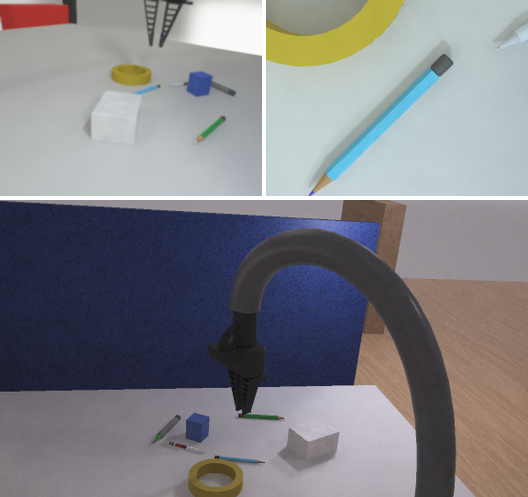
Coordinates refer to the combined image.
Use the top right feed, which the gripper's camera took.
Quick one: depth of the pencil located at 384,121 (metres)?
0.236 m
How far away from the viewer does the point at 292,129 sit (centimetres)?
24.4 cm
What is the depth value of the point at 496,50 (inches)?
9.3 in
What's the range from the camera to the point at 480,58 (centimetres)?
23.8 cm
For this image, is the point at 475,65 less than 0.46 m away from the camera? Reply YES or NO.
YES
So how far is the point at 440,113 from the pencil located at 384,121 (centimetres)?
3.1 cm
